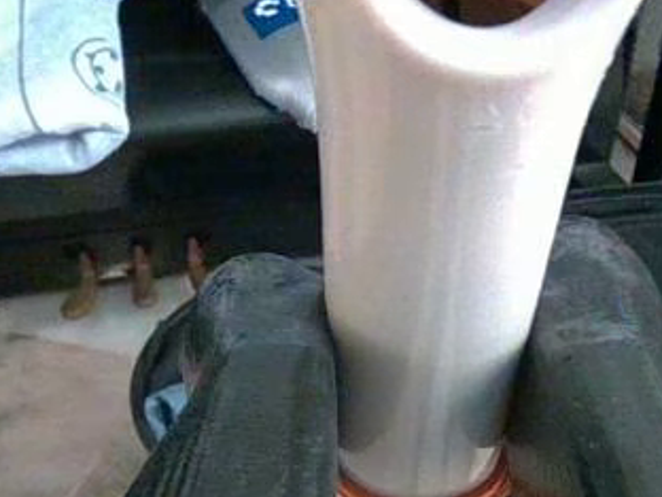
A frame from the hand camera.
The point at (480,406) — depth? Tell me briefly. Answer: 8.5 cm.
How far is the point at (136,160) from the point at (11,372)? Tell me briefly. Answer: ~50.2 cm
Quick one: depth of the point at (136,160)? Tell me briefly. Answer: It's roughly 69.6 cm from the lens.
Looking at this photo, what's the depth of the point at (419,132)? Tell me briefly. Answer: The point at (419,132) sits about 6.4 cm away.
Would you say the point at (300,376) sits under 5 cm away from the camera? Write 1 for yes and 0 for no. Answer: 0
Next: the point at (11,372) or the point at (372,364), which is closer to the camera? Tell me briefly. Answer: the point at (372,364)
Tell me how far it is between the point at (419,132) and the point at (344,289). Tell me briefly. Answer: I'd say 2.1 cm.
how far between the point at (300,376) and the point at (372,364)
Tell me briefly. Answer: I get 1.0 cm.
